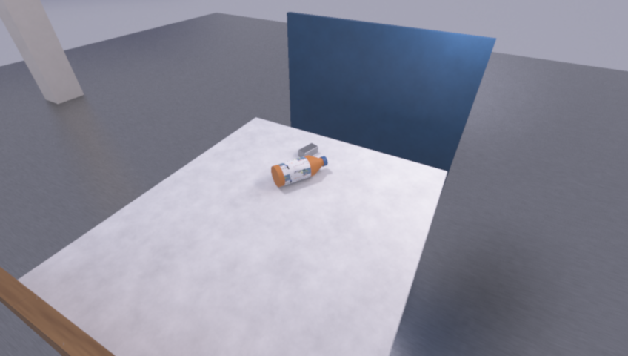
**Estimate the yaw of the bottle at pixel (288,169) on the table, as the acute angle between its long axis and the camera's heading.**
60°

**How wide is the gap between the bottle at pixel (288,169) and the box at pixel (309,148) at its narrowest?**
0.044 m

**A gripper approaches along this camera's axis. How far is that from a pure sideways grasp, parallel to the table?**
38°

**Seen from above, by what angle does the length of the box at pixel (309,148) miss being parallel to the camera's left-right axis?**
46°

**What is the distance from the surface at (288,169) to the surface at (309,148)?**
0.168 m

